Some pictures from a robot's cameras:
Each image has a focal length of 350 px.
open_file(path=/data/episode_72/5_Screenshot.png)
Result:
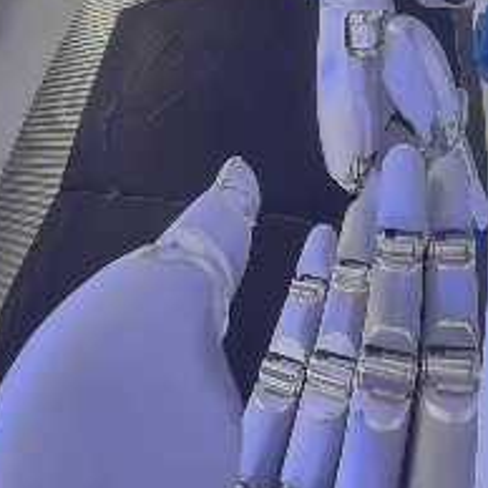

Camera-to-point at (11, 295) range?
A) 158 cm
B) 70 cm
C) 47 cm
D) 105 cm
D
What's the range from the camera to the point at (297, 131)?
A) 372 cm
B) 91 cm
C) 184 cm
B
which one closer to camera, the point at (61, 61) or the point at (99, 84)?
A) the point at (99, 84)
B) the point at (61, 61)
A
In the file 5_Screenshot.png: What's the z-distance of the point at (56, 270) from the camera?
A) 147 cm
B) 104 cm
B
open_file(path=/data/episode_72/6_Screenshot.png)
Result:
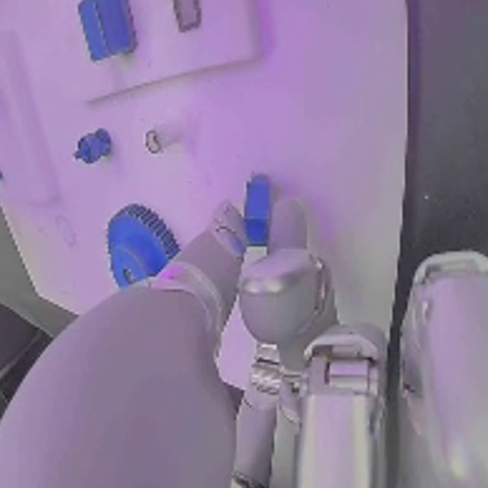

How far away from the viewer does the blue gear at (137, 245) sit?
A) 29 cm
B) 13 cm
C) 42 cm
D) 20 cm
D
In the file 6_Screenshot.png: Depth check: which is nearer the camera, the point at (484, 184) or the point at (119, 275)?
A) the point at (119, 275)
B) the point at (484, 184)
B
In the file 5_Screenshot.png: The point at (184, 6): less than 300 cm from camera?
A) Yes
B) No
A
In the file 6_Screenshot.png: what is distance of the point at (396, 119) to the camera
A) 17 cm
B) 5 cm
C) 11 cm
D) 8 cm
C
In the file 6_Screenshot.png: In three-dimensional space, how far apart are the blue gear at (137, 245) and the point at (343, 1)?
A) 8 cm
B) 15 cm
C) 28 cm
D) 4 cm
B
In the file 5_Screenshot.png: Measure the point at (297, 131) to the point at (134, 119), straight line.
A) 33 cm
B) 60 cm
B
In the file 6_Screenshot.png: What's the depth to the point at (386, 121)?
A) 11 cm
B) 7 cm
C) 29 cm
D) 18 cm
A
